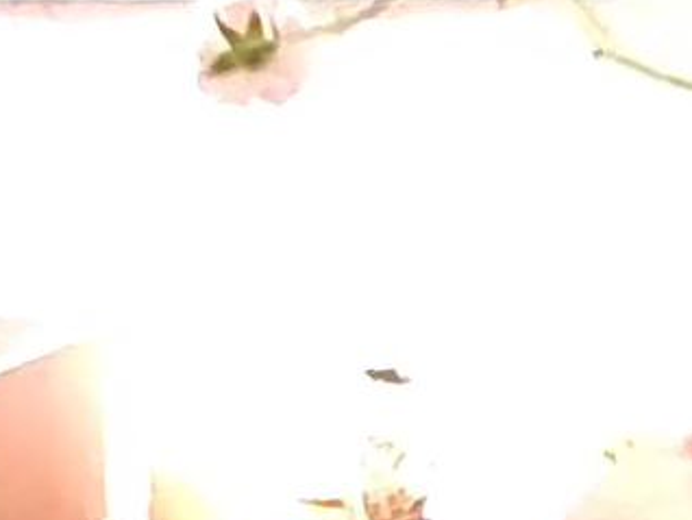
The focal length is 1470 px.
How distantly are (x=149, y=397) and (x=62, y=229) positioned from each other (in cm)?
17.1

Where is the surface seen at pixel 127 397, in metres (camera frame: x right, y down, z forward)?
(-0.195, 0.122, 1.300)

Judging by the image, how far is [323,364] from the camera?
1.355 metres

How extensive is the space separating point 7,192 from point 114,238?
104 mm

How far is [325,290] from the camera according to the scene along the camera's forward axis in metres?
1.380

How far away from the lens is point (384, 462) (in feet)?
4.342

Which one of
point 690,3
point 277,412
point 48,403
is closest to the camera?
point 48,403

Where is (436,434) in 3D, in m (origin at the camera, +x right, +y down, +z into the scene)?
(0.081, 0.157, 1.332)

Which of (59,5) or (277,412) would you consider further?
(59,5)

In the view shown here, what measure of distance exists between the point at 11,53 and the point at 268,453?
98.5 centimetres

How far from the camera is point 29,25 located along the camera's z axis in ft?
6.841

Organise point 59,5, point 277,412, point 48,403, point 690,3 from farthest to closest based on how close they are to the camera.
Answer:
point 59,5 > point 690,3 > point 277,412 > point 48,403

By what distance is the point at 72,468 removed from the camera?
1242 mm

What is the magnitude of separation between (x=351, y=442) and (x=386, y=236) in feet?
0.666

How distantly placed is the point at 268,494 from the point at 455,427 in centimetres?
18.0

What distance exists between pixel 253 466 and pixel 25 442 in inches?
9.14

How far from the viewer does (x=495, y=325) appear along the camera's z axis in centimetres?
136.3

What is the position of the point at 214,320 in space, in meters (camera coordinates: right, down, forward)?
(-0.120, 0.056, 1.343)

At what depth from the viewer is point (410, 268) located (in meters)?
1.389

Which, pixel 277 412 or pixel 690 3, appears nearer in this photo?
pixel 277 412

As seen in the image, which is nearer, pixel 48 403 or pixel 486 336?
pixel 48 403

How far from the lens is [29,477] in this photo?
1.158 m

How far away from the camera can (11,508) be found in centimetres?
112.9
